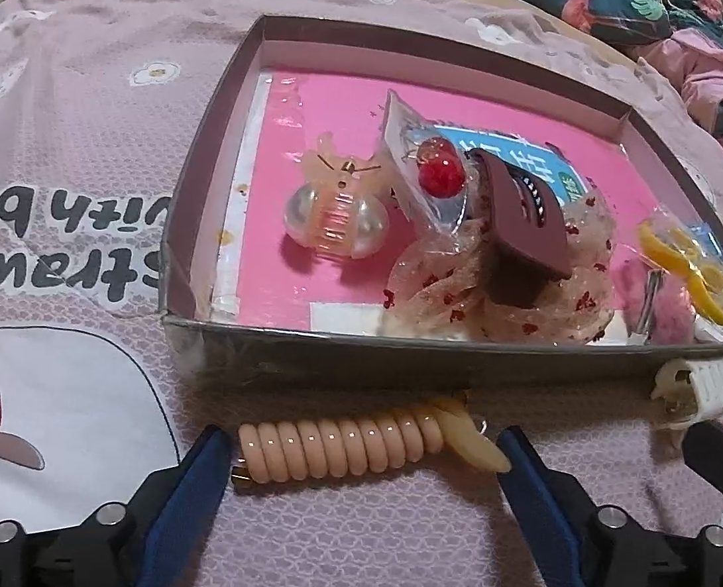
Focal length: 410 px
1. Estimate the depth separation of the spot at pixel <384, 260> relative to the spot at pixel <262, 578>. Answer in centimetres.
7.0
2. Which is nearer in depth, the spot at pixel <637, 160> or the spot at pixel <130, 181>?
spot at pixel <130, 181>
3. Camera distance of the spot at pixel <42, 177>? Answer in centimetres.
14.1
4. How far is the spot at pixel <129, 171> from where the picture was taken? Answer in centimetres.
15.8
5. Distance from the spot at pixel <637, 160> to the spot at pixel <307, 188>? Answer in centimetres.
29.2
